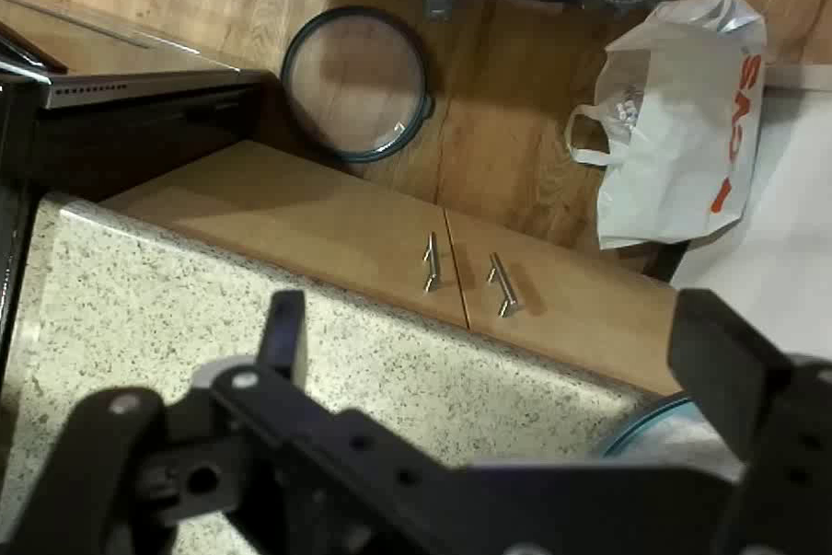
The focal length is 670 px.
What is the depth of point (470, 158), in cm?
139.6
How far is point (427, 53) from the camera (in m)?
1.356
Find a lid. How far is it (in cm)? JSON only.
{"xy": [352, 66], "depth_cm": 135.3}
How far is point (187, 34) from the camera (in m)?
1.381
